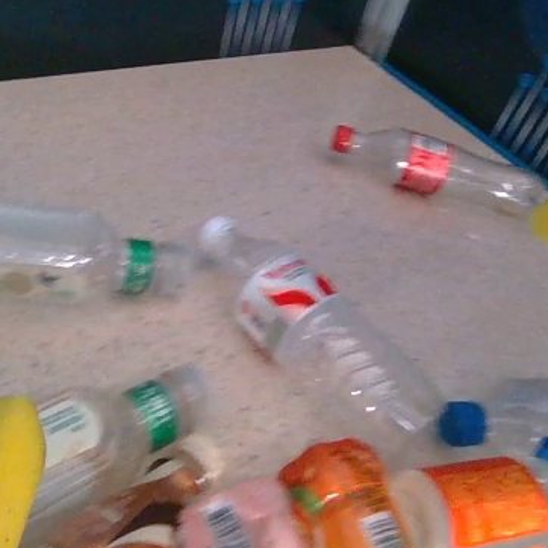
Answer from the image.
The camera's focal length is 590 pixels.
Operator: To get the blue cap at x=463, y=417 more centred, should the arm rotate the camera a bit left? Return JSON.
Robot: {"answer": "no"}
Operator: Turning the photo 90 degrees so its left edge becomes the bottom, would the blue cap at x=463, y=417 be above or below the gripper? Return JSON.
Robot: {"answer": "above"}
